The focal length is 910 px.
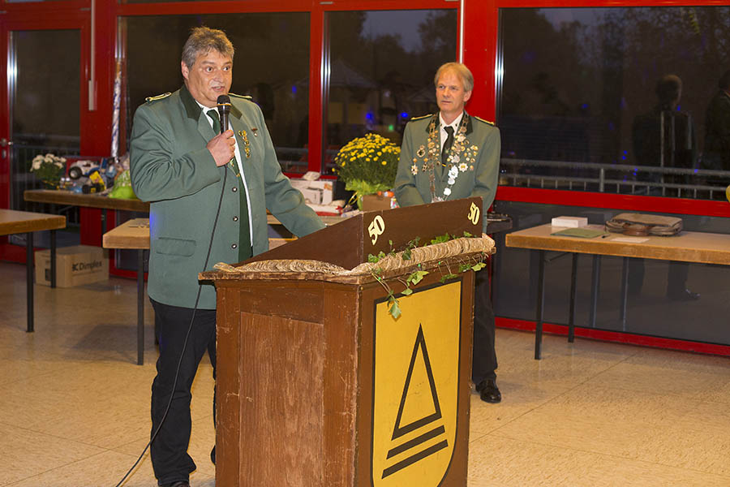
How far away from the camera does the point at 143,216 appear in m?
7.94

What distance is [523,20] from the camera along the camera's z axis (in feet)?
20.1

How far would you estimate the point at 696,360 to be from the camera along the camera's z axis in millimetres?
5625

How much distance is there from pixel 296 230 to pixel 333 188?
2.69m

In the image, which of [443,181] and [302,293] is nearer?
[302,293]

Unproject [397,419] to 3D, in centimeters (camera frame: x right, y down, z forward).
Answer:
(9, 49, 254)

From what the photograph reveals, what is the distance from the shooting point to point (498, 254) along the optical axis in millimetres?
6414

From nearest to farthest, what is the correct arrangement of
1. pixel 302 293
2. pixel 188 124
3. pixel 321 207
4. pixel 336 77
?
pixel 302 293
pixel 188 124
pixel 321 207
pixel 336 77

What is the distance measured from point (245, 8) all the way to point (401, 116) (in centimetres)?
162

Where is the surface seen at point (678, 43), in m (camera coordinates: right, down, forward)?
(1.95, -1.24, 5.66)

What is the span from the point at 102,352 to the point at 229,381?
10.2 feet

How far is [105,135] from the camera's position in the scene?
7902mm

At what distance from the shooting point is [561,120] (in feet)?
20.0

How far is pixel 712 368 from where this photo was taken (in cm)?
544

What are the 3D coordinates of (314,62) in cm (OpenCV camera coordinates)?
(-39, -138, 696)

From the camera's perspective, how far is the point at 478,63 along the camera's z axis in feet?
20.4

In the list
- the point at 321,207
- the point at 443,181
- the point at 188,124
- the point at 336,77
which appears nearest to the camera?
the point at 188,124

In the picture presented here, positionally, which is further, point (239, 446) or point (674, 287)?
point (674, 287)

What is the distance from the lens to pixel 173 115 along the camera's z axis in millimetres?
3074

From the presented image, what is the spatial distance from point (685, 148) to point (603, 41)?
86cm

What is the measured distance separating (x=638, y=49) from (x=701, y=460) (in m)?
2.90

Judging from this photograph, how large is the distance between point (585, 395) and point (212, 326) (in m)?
2.38

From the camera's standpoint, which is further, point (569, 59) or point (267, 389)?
point (569, 59)
